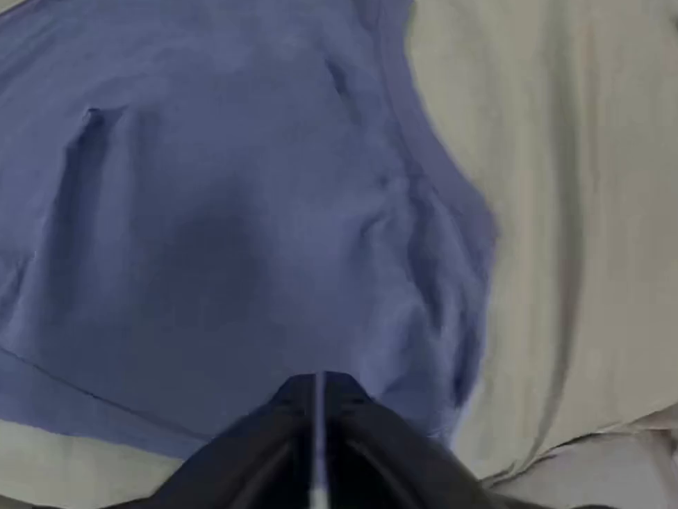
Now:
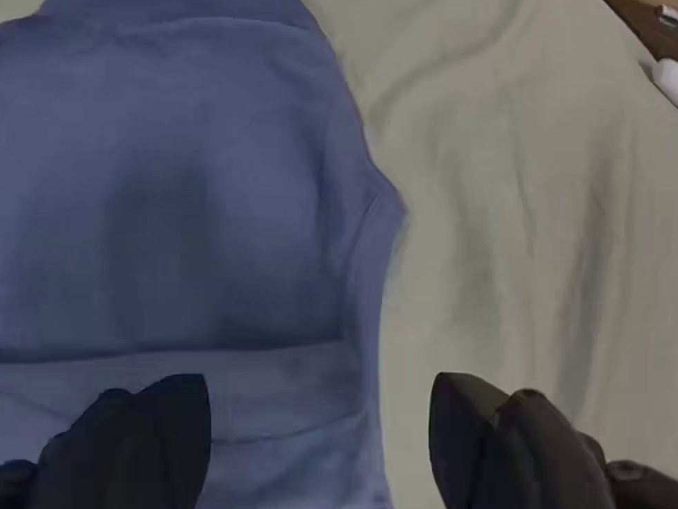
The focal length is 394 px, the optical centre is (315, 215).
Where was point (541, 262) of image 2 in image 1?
[517, 23]
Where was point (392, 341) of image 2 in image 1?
[417, 54]
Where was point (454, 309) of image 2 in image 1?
[457, 40]
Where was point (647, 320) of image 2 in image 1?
[620, 64]
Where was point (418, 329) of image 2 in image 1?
[434, 48]
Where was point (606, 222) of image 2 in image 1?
[568, 10]
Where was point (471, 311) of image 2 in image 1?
[470, 41]
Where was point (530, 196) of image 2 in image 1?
out of view
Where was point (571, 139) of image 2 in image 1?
out of view
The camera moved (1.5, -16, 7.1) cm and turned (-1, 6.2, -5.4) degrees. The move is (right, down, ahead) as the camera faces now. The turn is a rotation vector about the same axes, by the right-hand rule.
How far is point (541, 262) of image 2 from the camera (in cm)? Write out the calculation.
Match in image 1: (517, 23)
Lens distortion: too large to triangulate
Depth ≈ 19.0 cm
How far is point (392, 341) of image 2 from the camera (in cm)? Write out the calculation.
Match in image 1: (417, 54)
Lens distortion: too large to triangulate
Depth ≈ 17.0 cm
